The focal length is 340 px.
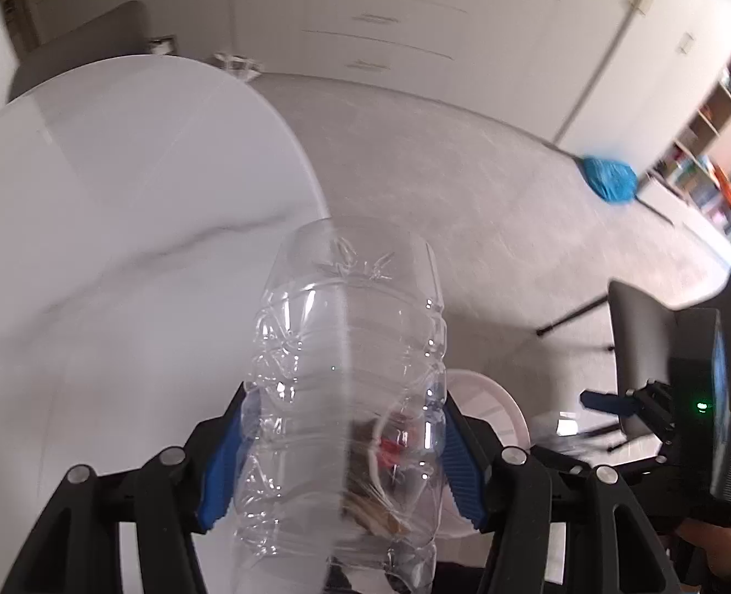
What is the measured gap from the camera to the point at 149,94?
37.0cm

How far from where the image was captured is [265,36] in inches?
53.88

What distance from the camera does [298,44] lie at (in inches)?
56.22

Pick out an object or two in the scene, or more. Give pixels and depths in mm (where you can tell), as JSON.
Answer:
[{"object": "clear crumpled plastic bottle", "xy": [347, 392]}, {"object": "white marble table", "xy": [101, 228], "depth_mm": 265}]

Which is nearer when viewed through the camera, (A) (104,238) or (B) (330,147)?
(A) (104,238)

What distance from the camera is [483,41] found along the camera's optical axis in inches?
50.42

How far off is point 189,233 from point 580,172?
2.261 metres

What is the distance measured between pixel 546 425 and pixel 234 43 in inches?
92.53

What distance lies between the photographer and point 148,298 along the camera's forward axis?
0.246 meters

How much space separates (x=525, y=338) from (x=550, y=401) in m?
0.258

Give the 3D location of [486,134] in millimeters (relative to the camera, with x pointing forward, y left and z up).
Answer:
(1668, -694, 915)

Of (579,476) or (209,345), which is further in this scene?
(209,345)

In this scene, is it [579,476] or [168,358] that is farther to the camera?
[168,358]

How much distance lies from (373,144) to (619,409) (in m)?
1.411

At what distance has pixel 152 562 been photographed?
38 millimetres

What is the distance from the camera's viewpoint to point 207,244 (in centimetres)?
27.6

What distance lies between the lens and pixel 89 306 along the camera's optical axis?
231mm

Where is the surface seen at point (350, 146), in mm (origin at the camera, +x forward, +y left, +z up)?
(1432, 58, 686)
